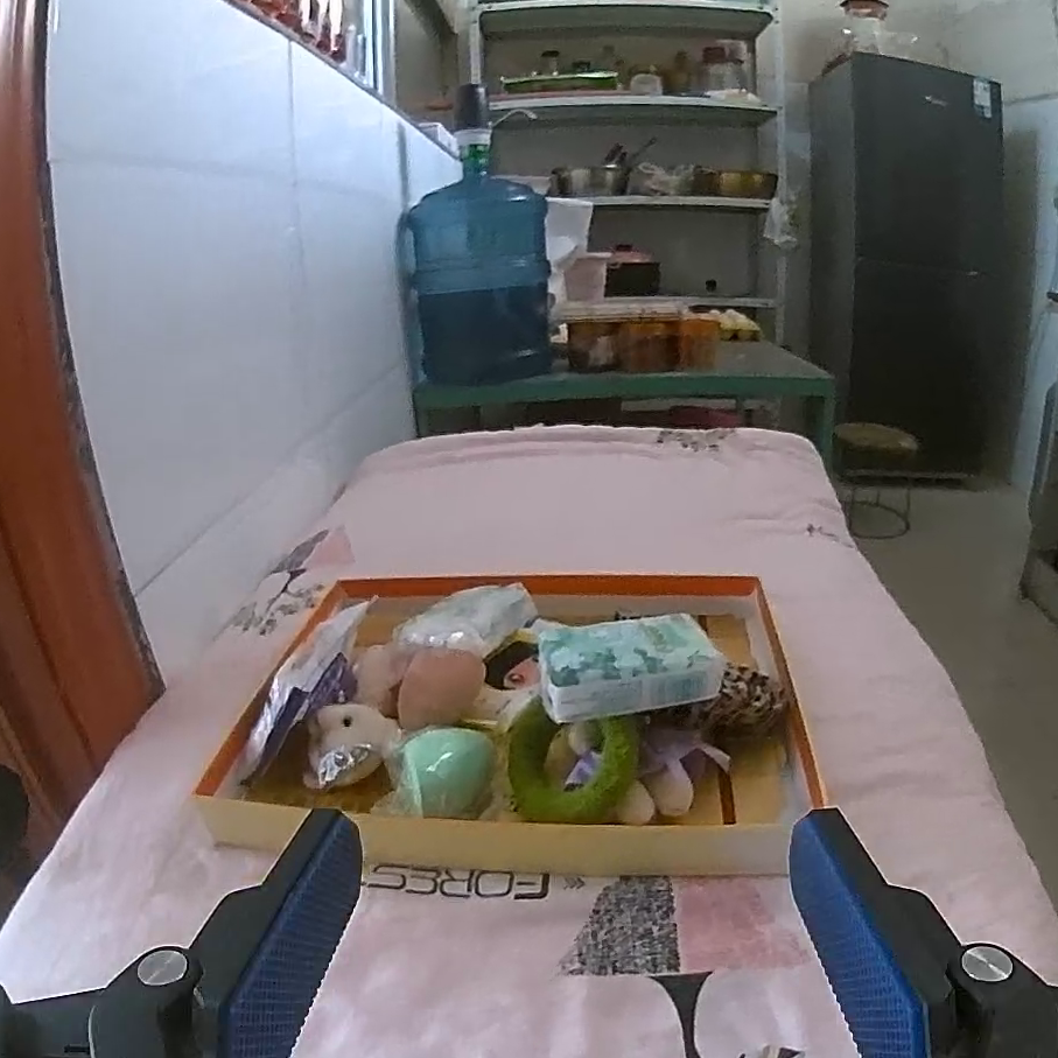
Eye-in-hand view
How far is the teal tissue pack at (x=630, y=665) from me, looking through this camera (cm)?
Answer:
30.8 cm.
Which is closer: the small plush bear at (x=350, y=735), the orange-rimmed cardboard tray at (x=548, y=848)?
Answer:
The orange-rimmed cardboard tray.
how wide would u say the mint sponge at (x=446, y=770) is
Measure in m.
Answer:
0.050 m.
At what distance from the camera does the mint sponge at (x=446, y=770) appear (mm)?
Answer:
322 mm.
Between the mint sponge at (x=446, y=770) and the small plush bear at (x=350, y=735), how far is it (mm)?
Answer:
60 mm.
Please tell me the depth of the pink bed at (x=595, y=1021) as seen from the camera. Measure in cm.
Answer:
24.6 cm.
